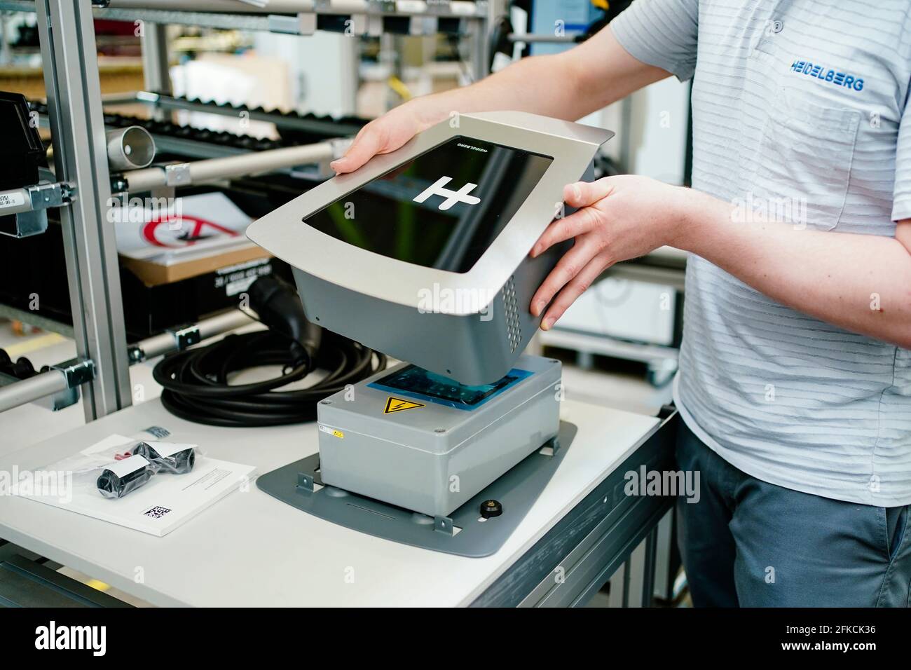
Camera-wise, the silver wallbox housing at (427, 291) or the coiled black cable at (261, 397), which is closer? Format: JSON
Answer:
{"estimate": "silver wallbox housing"}
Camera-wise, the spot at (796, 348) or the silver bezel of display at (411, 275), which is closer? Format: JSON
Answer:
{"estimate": "silver bezel of display at (411, 275)"}
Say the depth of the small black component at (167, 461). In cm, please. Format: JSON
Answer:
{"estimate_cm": 134.7}
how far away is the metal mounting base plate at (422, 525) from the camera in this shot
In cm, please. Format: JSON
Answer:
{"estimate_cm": 125.5}
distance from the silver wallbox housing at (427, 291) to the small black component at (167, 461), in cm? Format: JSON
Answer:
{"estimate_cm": 38.2}
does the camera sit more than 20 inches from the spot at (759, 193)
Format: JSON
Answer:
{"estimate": true}
